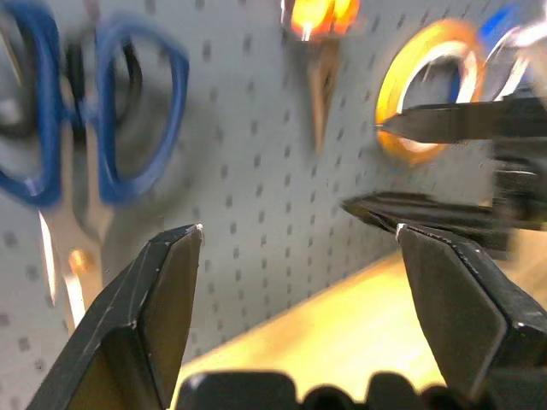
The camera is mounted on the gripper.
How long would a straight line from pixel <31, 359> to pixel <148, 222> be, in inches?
Somewhere around 4.7 inches.
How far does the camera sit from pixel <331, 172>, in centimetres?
Somewhere near 26.9 centimetres.
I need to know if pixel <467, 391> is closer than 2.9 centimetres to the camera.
no
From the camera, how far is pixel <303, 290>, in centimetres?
I'd say 32.2 centimetres.
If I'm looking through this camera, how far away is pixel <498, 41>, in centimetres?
Depth: 29.2 centimetres.
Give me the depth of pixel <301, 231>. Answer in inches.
That's 11.1 inches.
